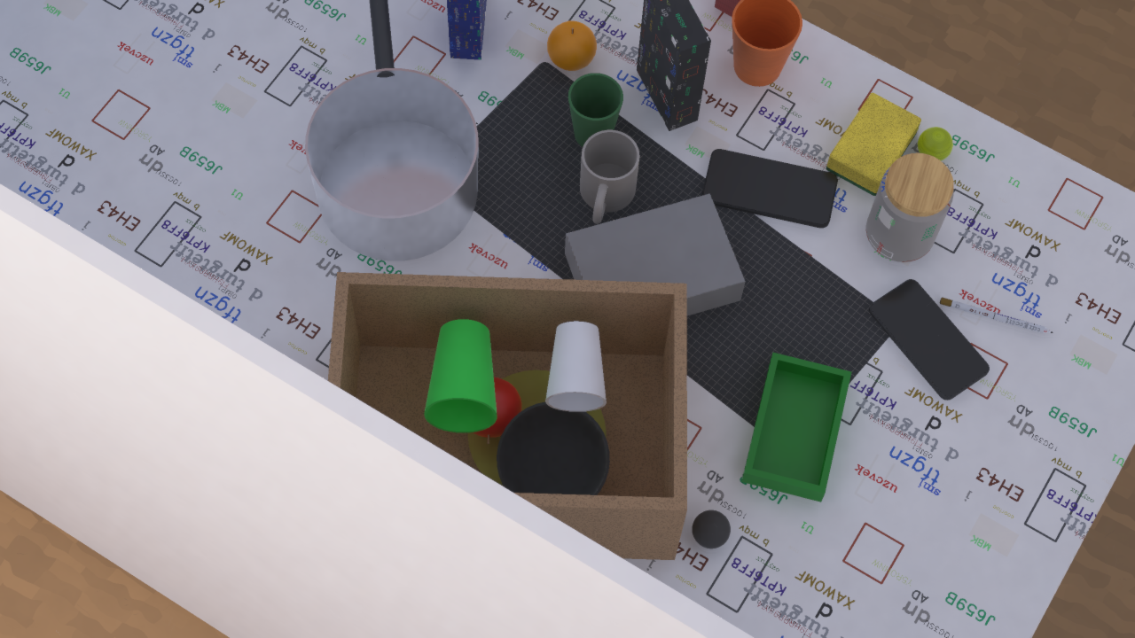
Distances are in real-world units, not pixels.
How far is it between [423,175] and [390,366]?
0.25 m

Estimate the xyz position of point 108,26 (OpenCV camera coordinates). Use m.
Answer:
(-0.577, -0.368, 2.369)

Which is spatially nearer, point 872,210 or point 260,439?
point 260,439

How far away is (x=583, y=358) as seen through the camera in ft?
6.64

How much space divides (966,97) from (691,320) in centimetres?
132.3

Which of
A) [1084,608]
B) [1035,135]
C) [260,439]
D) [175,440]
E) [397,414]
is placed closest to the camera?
[260,439]

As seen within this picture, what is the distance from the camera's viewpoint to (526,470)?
211.0 cm

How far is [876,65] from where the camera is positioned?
2.37 m

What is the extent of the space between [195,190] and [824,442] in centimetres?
80.8

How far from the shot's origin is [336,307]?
2.03 meters

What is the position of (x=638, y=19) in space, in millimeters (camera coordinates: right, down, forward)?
(91, -381, 2392)

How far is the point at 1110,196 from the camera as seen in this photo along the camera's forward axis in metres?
2.30

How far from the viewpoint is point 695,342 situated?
7.238 feet

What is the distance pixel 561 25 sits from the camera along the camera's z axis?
2324 millimetres

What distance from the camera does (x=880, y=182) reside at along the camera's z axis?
2.26 m

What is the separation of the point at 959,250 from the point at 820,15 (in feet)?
4.07

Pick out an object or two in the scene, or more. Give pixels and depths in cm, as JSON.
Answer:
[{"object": "sponge", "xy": [872, 143], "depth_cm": 228.4}, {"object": "mug", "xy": [608, 172], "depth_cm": 229.3}]

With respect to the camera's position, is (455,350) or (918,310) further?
(918,310)
